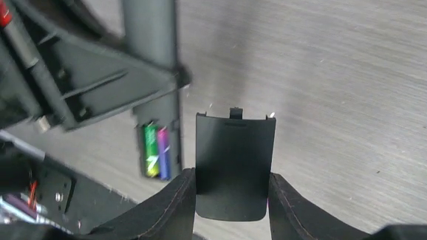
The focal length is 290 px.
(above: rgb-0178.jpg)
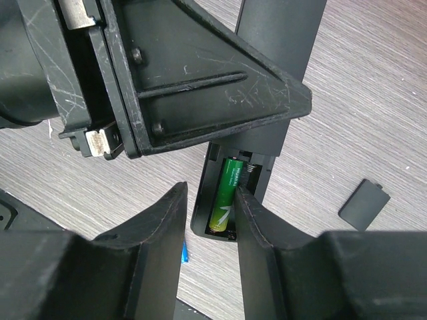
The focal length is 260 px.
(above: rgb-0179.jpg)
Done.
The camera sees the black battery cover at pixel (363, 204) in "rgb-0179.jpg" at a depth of 314 mm.
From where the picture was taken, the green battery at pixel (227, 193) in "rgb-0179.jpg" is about 140 mm away.
